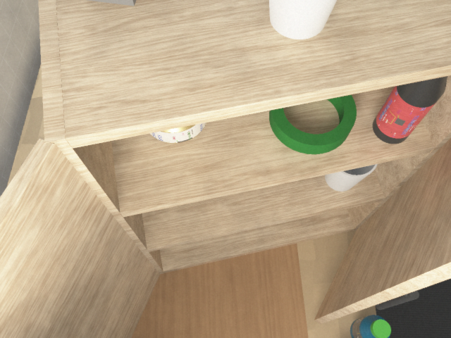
In this image, the depth of the bottle @ (406, 108) is roughly 45.3 cm.
The point at (318, 289) sits deeper in the scene than the point at (83, 31), by 44.7 cm.
Of the point at (432, 270) and the point at (140, 176), the more remote from the camera is the point at (140, 176).
